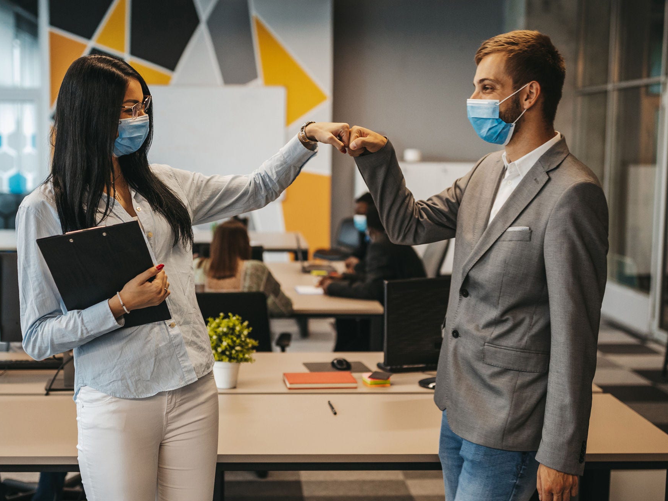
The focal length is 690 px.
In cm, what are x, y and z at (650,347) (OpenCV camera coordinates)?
(266, 81, 587)

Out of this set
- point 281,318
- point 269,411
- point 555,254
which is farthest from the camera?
point 281,318

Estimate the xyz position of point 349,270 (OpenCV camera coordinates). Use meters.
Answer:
(0.11, 0.14, 5.02)

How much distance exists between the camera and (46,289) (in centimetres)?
145

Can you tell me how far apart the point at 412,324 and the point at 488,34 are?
6155 mm

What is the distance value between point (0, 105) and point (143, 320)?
7.23 metres

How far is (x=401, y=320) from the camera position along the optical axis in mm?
2639

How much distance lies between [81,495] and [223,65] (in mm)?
5664

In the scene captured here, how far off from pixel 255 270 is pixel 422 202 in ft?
6.63

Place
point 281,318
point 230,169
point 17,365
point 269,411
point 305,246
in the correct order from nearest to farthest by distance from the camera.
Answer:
1. point 269,411
2. point 17,365
3. point 281,318
4. point 305,246
5. point 230,169

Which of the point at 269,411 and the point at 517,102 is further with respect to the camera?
the point at 269,411

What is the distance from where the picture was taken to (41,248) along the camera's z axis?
1387mm

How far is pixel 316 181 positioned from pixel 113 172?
629cm

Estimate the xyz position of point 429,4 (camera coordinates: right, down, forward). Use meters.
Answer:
(1.08, -2.79, 7.88)

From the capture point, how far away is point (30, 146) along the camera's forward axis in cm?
774

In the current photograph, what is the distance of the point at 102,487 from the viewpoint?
4.81 ft

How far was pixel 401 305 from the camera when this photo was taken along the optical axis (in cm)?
261

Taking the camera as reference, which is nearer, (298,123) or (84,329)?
(84,329)

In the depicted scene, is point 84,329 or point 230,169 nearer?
point 84,329

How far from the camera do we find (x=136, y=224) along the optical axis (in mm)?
1459

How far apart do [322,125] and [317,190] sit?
6.08 metres

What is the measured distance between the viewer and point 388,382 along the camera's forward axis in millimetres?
2574

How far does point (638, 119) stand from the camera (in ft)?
21.2
